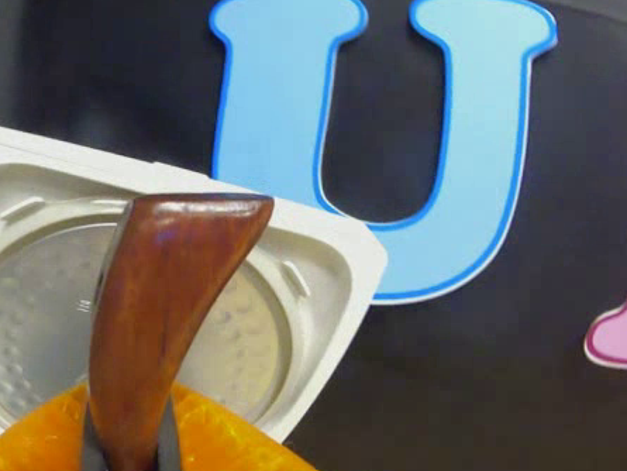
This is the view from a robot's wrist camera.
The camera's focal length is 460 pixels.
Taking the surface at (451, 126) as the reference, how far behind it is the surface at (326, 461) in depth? 62 millimeters
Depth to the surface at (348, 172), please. 383 millimeters
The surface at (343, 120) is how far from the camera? 380 millimeters
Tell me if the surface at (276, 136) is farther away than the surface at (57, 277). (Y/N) Y
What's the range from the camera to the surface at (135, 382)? 89 millimeters
